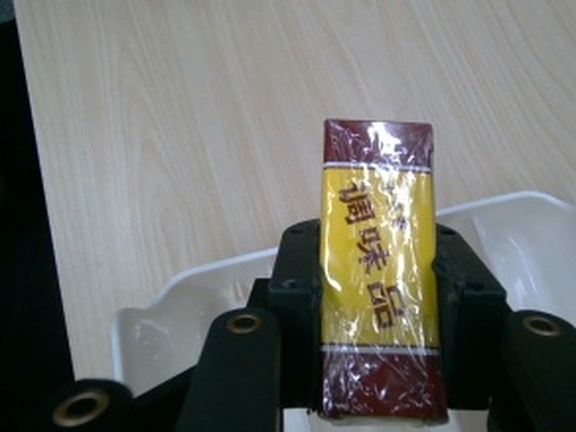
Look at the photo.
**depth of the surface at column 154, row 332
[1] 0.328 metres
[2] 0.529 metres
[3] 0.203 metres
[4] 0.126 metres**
[3]

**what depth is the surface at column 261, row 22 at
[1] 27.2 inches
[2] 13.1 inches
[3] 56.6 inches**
[2]

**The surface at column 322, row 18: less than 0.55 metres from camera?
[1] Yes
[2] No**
[1]

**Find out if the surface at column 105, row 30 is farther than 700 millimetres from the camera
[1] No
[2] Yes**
[1]

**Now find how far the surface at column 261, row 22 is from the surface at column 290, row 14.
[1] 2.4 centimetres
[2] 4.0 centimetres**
[1]

